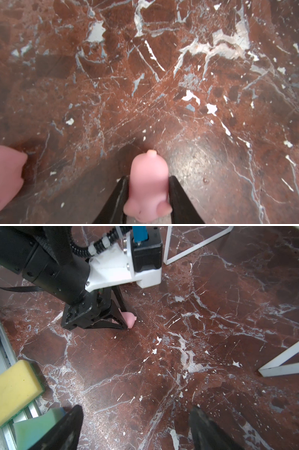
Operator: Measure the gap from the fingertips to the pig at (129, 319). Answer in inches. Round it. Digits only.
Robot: 7
